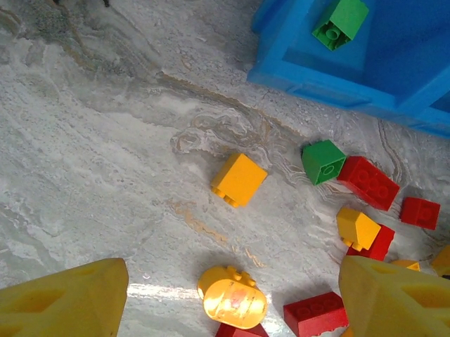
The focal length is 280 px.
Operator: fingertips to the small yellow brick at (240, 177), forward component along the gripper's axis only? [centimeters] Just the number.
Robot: 15.0
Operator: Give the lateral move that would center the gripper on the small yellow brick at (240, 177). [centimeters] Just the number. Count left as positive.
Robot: -0.7
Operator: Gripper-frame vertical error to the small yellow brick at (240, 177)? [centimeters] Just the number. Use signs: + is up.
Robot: -4.1
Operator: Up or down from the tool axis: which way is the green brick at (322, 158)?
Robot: down
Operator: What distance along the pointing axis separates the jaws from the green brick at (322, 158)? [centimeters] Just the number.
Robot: 18.4
